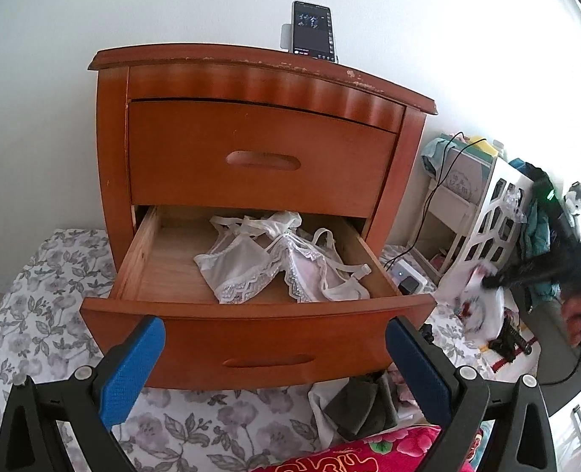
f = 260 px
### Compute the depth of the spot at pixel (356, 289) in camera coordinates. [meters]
0.39

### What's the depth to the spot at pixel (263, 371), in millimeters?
263

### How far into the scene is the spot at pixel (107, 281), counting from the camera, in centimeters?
51

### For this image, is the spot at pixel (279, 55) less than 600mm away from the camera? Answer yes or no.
Yes.

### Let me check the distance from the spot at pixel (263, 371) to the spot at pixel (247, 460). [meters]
0.19

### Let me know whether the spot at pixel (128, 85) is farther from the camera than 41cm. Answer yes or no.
No.

